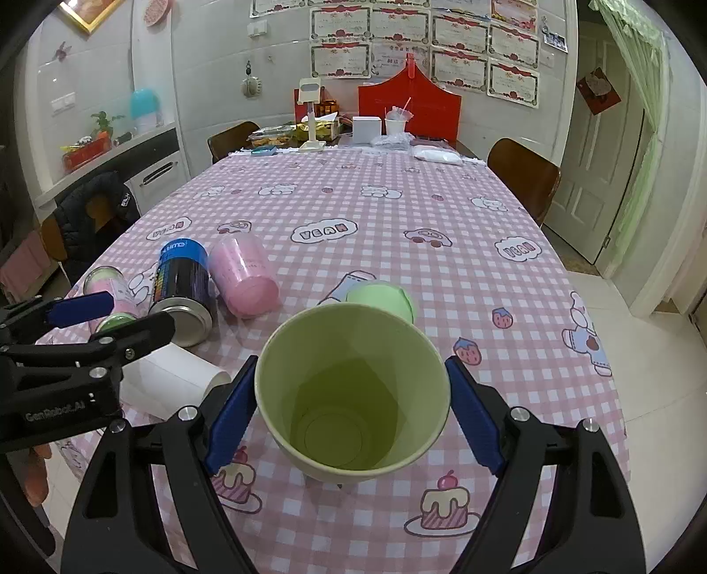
pale green cup (x, y):
(354,389)
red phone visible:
No
